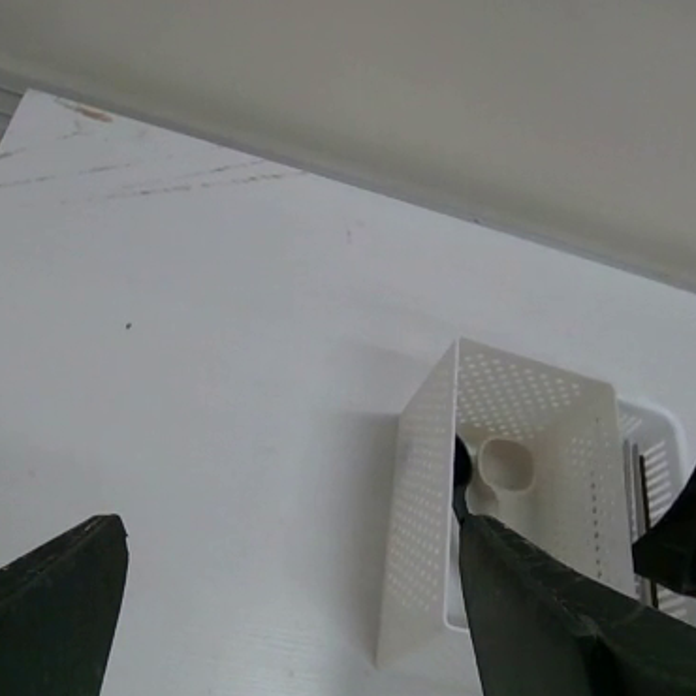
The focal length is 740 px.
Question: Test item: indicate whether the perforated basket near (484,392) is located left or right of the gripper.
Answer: right

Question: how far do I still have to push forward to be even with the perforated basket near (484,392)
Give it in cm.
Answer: approx. 27.4cm

